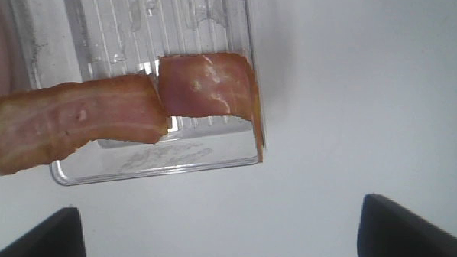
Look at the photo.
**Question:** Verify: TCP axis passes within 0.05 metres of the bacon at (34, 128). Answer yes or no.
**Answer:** no

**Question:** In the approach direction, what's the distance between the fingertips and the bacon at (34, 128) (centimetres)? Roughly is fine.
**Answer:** 10

